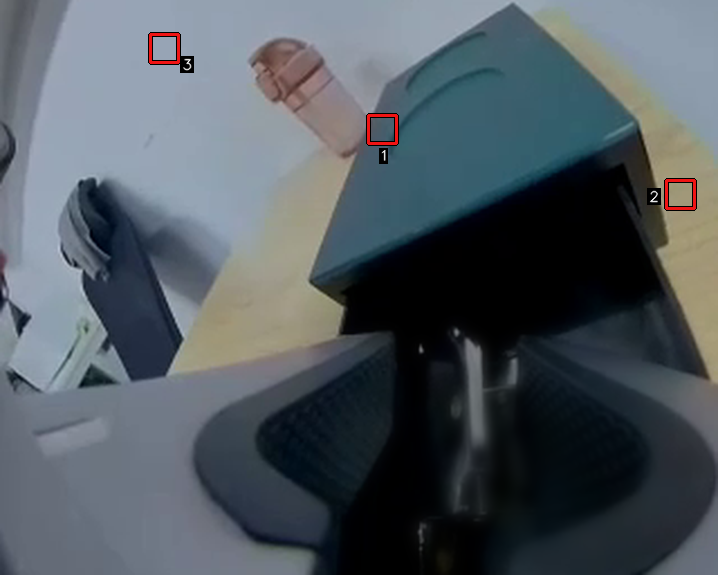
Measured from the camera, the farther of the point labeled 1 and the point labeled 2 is the point labeled 1.
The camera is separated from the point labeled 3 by 53 centimeters.
